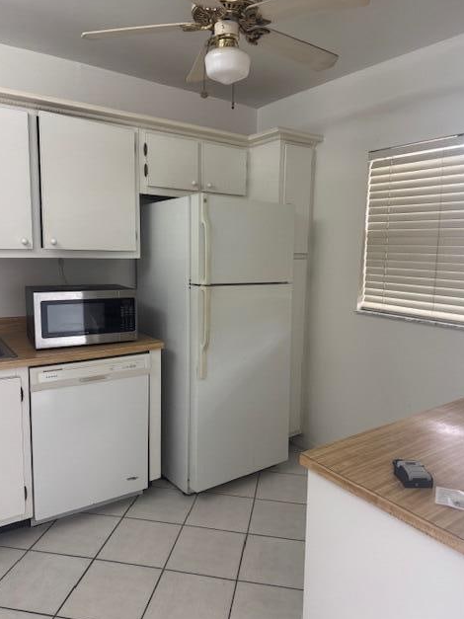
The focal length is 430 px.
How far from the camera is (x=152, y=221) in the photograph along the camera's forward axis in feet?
8.64

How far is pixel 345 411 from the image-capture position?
287cm

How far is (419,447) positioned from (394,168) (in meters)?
1.75

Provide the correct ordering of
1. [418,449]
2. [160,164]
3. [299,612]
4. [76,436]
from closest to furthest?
[418,449] < [299,612] < [76,436] < [160,164]

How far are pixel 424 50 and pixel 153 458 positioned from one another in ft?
8.80

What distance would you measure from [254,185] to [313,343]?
1177 millimetres

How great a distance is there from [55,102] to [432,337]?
7.65 ft

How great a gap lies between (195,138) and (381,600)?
2.53 m

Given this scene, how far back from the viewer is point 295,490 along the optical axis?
2.62 metres

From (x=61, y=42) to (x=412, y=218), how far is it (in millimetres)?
2145

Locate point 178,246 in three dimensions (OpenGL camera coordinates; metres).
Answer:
(-0.30, 0.35, -2.40)

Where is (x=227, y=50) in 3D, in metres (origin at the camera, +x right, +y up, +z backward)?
(-0.01, 0.80, -1.34)

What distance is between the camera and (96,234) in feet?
7.82

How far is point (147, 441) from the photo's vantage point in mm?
2458

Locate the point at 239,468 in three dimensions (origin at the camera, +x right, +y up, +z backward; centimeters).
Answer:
(4, -95, -259)

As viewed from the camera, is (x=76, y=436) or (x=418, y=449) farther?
(x=76, y=436)

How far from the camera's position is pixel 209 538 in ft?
7.11

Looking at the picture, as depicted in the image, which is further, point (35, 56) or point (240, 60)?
point (35, 56)

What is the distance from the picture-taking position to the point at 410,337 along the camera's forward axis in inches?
96.8

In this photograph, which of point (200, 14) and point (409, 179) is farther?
point (409, 179)

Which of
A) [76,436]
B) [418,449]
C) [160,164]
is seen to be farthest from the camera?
[160,164]

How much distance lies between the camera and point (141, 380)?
239cm

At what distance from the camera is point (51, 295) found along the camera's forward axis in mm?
2179
